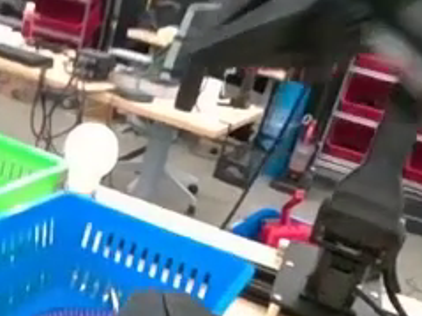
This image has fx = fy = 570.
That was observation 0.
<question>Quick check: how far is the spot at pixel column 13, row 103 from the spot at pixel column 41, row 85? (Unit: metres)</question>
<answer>Best guess: 1.67 metres.</answer>
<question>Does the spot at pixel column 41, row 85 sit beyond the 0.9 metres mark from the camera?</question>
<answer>Yes.</answer>
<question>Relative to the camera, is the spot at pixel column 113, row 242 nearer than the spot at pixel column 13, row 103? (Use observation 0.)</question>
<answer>Yes.</answer>
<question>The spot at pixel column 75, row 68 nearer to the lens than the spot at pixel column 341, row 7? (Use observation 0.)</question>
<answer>No.</answer>
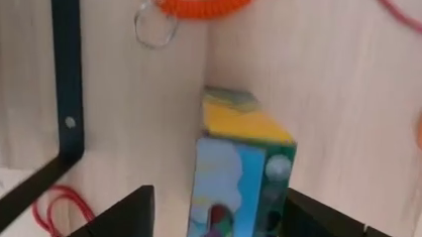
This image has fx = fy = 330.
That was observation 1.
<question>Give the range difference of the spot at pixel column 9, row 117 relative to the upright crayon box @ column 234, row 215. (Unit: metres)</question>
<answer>The spot at pixel column 9, row 117 is farther by 0.09 metres.</answer>
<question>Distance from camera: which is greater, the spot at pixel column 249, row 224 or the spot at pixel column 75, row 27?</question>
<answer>I'd go with the spot at pixel column 75, row 27.</answer>
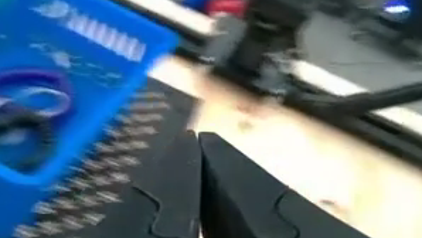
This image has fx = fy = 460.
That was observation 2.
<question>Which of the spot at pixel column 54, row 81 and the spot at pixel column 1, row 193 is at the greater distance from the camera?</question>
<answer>The spot at pixel column 54, row 81 is deeper.</answer>
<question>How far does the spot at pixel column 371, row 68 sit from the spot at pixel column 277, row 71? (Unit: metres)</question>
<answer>Looks like 2.90 metres.</answer>
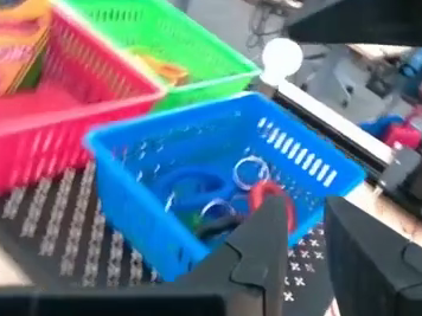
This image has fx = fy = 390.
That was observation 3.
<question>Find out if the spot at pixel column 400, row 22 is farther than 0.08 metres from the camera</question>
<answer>Yes.</answer>
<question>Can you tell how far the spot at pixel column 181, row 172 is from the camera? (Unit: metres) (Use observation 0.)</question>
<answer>I'd say 3.37 metres.</answer>
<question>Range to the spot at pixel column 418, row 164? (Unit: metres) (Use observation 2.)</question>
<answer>The spot at pixel column 418, row 164 sits about 0.69 metres away.</answer>
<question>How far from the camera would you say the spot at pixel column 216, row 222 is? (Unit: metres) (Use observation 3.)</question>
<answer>Depth: 0.24 metres.</answer>
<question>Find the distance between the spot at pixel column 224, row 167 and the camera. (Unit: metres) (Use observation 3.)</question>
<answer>Around 0.30 metres.</answer>
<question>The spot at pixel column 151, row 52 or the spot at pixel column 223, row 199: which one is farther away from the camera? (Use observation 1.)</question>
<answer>The spot at pixel column 151, row 52, I'd say.</answer>
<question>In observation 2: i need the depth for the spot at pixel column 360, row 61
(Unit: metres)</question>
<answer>3.42 metres from the camera.</answer>
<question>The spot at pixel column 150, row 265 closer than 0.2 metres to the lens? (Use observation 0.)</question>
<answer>No.</answer>
